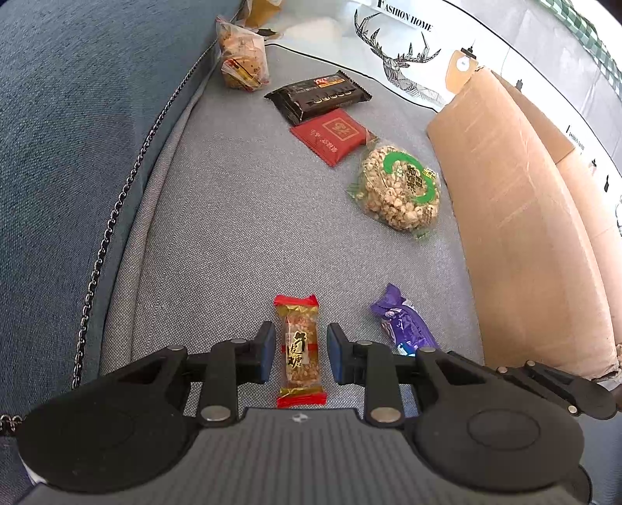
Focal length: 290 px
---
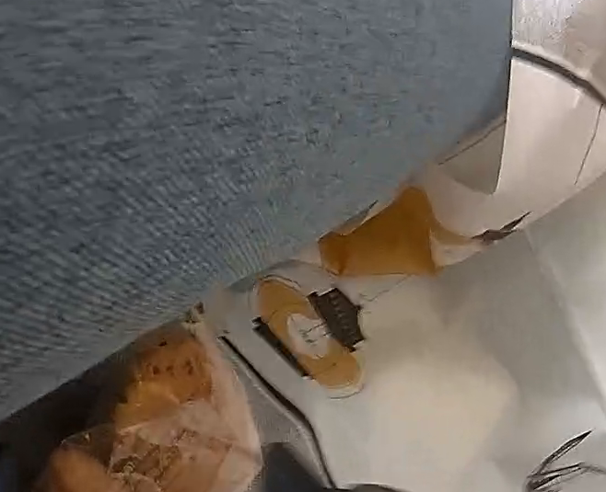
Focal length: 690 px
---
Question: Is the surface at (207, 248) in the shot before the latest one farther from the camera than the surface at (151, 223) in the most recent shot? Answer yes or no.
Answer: yes

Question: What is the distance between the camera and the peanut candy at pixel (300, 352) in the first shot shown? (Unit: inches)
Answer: 5.9 inches

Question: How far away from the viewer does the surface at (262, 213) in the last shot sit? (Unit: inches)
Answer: 3.9 inches

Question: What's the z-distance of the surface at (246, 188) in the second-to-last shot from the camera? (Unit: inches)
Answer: 8.4 inches

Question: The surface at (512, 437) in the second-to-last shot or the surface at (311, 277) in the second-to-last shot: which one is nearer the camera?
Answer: the surface at (512, 437) in the second-to-last shot

